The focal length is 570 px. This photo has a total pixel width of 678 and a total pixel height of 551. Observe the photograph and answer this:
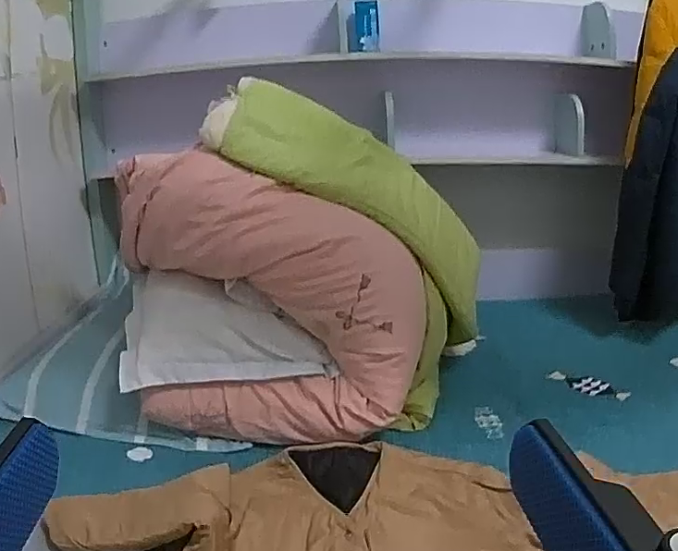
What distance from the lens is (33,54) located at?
103.9cm

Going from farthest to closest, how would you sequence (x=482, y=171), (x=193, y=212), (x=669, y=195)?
1. (x=482, y=171)
2. (x=669, y=195)
3. (x=193, y=212)

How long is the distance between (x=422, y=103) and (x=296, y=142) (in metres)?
0.48

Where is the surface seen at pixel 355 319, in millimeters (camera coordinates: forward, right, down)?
(874, 26, 67)

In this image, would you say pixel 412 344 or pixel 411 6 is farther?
pixel 411 6

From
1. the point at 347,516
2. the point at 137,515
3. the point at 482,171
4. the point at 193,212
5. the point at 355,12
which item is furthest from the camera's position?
the point at 482,171

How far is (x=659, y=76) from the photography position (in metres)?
0.98

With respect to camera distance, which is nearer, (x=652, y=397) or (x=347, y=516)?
(x=347, y=516)

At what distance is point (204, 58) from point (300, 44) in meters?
0.24

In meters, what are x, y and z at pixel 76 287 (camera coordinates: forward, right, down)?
(1.283, -0.637, 0.030)

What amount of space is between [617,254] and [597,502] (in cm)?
123.1

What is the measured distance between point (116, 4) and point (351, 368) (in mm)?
1100

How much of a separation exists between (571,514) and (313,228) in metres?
0.81

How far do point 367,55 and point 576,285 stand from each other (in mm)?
839

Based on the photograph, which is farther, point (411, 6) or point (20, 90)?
point (411, 6)

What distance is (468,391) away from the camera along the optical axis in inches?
41.86

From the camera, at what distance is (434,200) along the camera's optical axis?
1.11 meters

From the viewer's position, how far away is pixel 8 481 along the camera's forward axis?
0.288ft

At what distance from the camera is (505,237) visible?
4.783 ft

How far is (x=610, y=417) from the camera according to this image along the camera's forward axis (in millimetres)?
930

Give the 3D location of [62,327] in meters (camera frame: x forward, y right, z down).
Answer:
(1.158, -0.613, 0.119)

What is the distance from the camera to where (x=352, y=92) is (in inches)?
51.46

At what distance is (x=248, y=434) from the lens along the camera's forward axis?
884mm
